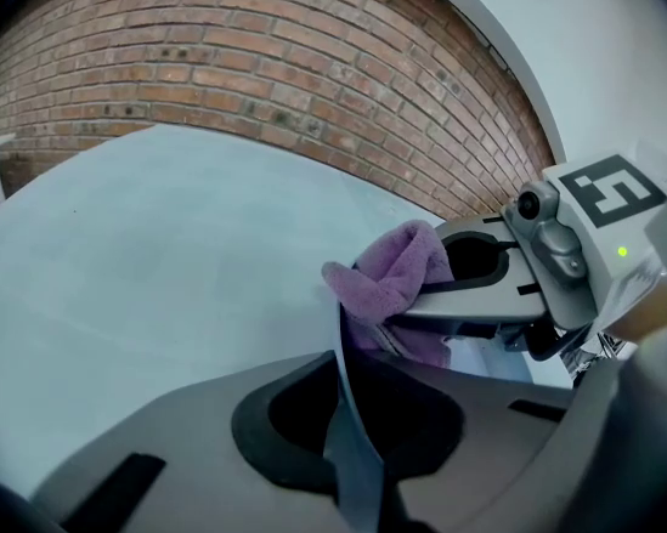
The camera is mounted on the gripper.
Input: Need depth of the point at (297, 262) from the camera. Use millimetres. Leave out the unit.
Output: 178
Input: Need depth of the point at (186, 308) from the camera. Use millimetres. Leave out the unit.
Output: 103
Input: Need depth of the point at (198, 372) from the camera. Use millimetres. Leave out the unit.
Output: 83
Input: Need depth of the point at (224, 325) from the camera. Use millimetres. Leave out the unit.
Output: 108
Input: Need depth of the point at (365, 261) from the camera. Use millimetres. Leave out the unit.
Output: 117
